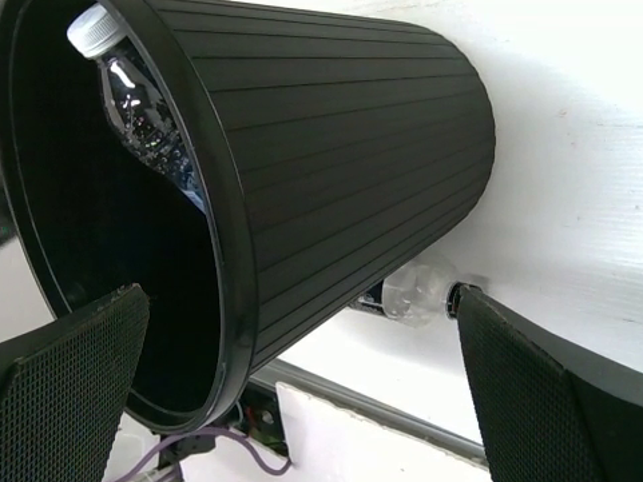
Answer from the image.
Would pixel (566, 418) be farther from the viewpoint than pixel (257, 338)? (Y/N)
N.
At what distance from the camera does pixel (288, 164) appear in millimeters? Use a full sentence.
The camera depth at pixel (288, 164) is 227mm.
Which sits further from the lens, pixel (195, 172) or pixel (619, 449)? Use a full sentence.
Between pixel (619, 449) and pixel (195, 172), the one lying at greater depth is pixel (195, 172).
what depth is pixel (385, 64) at
[millimeters] Use a full sentence.
The camera depth at pixel (385, 64) is 304mm.
How far away does pixel (392, 139) sit from the point where this was shot in millimeters? Use a full sentence.
The camera depth at pixel (392, 139) is 290mm.
